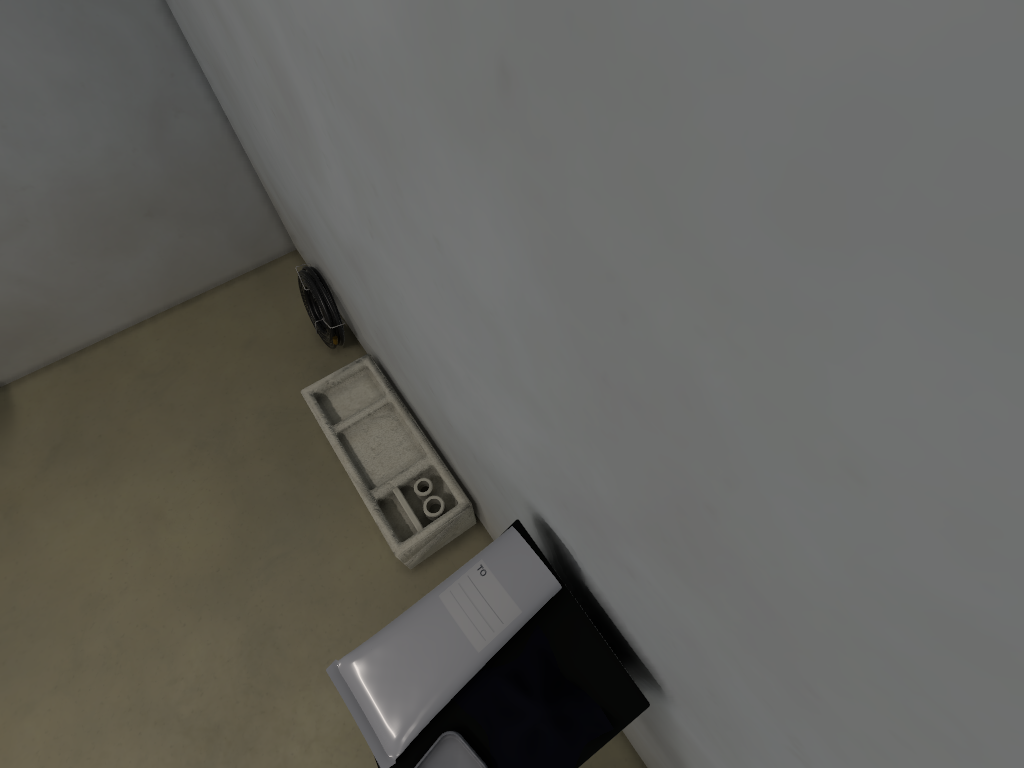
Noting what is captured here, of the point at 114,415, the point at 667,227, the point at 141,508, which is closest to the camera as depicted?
the point at 667,227

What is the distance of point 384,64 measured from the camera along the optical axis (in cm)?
39.4

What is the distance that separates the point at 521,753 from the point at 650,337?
0.652 metres

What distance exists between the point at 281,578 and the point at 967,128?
75.66 inches

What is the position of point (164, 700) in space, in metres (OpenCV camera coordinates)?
(-1.045, 0.951, 1.511)

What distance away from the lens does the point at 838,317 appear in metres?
0.178

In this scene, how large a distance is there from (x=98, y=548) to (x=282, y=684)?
0.822m

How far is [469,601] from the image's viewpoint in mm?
716

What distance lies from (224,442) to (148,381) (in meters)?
0.463

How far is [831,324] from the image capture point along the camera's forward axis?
182mm

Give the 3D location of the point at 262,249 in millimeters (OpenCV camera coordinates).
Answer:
(-1127, -608, 2271)

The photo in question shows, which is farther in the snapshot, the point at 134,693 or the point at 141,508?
the point at 141,508

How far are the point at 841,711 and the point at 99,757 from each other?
1.988 metres

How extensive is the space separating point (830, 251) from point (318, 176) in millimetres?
912

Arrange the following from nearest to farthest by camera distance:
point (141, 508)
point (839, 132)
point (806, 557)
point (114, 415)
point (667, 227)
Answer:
point (839, 132) → point (667, 227) → point (806, 557) → point (141, 508) → point (114, 415)

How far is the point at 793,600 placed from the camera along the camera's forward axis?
0.991 ft

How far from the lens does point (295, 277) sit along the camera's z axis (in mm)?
2296

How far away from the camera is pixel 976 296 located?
13.9 centimetres

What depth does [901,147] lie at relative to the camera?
0.135m

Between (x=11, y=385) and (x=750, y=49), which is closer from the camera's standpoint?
(x=750, y=49)

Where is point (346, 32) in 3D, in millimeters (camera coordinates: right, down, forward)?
(-140, -297, 425)

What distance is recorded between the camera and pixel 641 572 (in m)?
0.524
